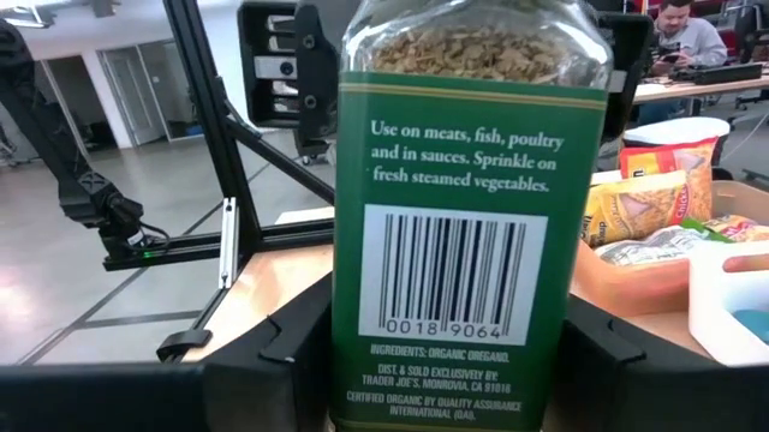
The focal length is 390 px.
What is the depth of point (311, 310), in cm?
7.9
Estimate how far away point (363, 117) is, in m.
0.06
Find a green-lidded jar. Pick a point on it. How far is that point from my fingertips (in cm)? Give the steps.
Where the fingertips would meet: pixel (424, 283), depth ≈ 10.9 cm
Green-lidded jar: pixel (476, 73), depth ≈ 5.9 cm
Forward = object depth - fingertip depth = 5.9 - 10.9 = -5.0 cm
Right of the fingertips ≈ 0.3 cm
Down from the fingertips ≈ -4.0 cm
Straight-line distance = √(forward² + right² + down²) = √((-5.0)² + 0.3² + (-4.0)²) = 6.4 cm
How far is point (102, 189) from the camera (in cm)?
65.0
